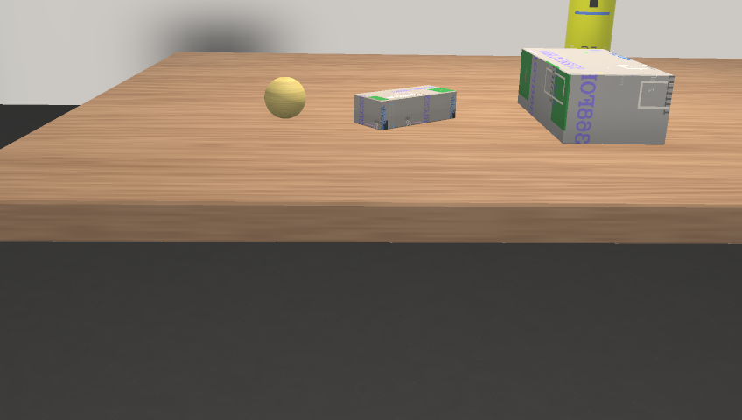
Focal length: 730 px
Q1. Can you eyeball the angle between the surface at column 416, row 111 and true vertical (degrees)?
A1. 0 deg

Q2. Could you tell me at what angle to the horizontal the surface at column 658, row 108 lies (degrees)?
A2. 90 deg

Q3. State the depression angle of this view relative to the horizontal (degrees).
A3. 19 deg

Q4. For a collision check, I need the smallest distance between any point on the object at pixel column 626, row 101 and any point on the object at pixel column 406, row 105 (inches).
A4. 3.4 in

